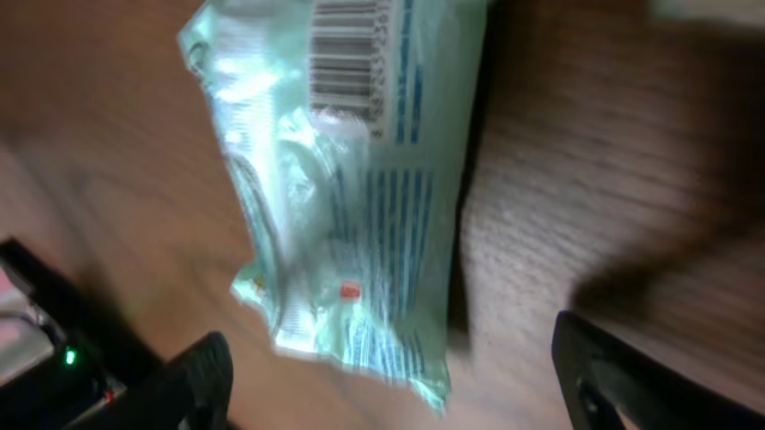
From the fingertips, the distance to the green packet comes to 0.065 m.
